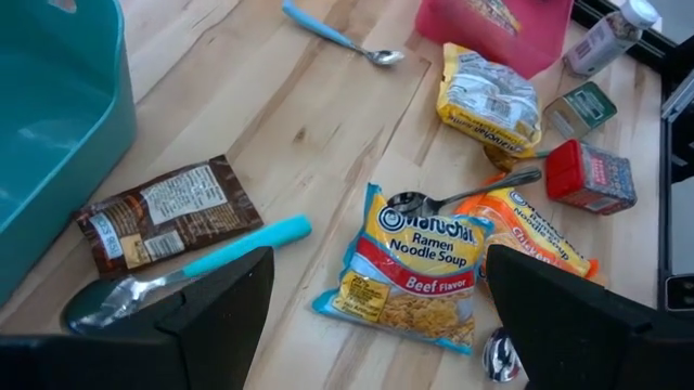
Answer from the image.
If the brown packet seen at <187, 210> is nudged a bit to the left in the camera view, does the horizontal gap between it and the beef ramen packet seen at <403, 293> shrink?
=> No.
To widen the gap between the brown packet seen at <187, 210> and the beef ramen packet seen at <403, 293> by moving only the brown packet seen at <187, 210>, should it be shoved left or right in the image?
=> Left.
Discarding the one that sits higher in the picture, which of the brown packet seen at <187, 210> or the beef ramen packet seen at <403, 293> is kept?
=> The beef ramen packet.
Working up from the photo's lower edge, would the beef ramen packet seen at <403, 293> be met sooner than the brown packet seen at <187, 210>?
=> Yes.
